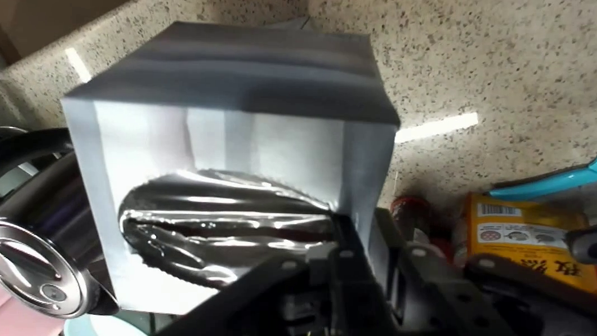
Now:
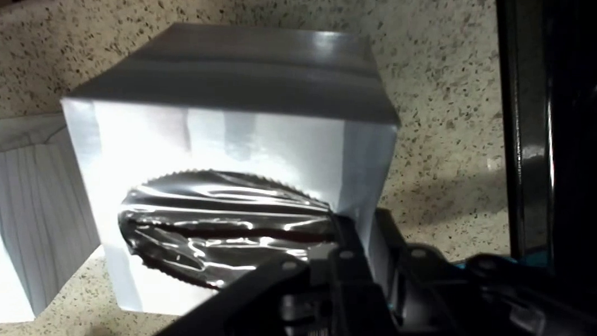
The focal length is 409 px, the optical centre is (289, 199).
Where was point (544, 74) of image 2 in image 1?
out of view
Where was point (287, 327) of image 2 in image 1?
on the gripper
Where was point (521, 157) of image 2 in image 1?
out of view
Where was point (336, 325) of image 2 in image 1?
on the gripper
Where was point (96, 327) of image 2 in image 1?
hidden
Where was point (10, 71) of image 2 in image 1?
out of view
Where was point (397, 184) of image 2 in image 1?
out of view
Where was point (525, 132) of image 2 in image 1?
out of view
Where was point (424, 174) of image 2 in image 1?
out of view
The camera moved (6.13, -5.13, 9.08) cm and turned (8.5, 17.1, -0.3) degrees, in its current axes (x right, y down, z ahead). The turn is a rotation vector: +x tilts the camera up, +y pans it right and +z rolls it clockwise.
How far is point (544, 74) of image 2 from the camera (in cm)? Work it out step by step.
In image 1: out of view, so can't triangulate
Estimated depth ≈ 26.2 cm
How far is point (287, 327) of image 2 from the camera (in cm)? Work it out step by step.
In image 1: it moves with the camera, so can't triangulate
Estimated depth ≈ 12.1 cm
